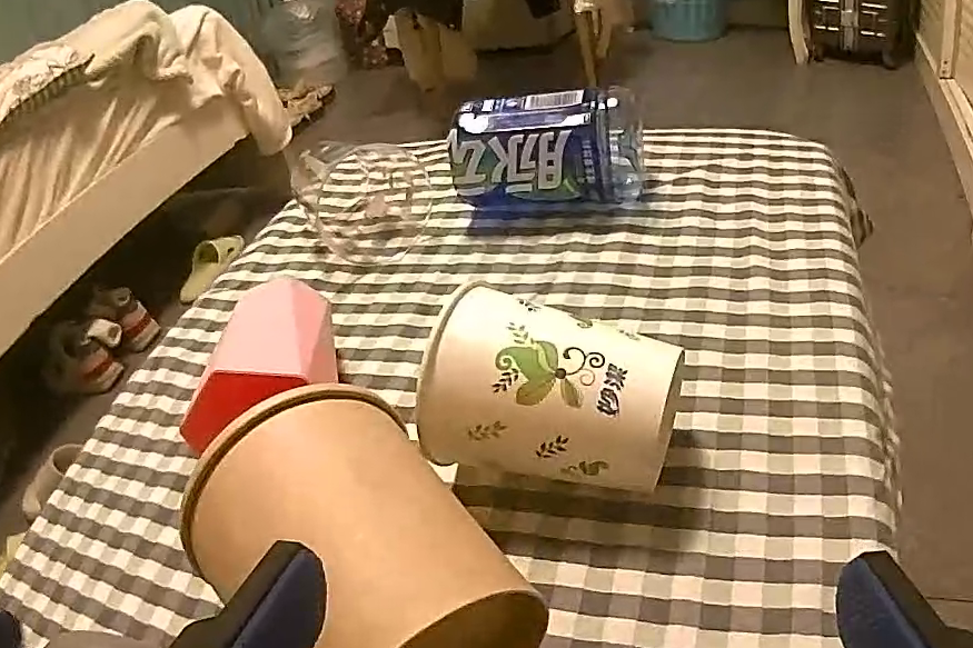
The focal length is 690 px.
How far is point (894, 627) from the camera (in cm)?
8.9
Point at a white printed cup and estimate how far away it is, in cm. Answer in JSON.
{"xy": [537, 390], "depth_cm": 21.9}
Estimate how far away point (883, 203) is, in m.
1.336
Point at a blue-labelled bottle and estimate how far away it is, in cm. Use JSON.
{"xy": [537, 149], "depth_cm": 37.1}
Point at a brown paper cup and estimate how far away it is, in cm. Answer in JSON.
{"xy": [432, 621], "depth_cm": 14.4}
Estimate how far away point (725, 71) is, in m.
2.019
